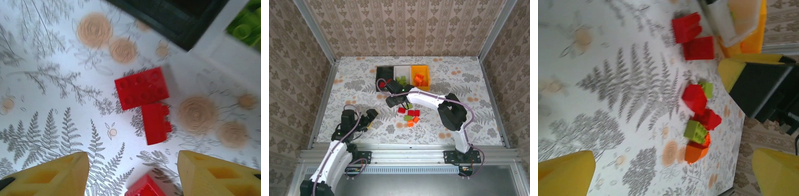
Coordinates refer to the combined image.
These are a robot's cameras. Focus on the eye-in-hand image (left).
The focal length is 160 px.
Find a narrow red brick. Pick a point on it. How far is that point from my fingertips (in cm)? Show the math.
Where the fingertips would meet: at (133, 158), depth ≈ 9.3 cm
Narrow red brick: at (157, 122), depth ≈ 15.0 cm
Ahead = object depth - fingertip depth = 15.0 - 9.3 = 5.7 cm
Right of the fingertips ≈ 2.3 cm
Down from the fingertips ≈ -1.2 cm
Distance = sqrt(ahead^2 + right^2 + down^2) = sqrt(5.7^2 + 2.3^2 + (-1.2)^2) = 6.3 cm
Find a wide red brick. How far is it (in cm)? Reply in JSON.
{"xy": [141, 87], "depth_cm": 15.5}
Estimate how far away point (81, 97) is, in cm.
17.7
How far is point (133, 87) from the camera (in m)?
0.155
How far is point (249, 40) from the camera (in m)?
0.148
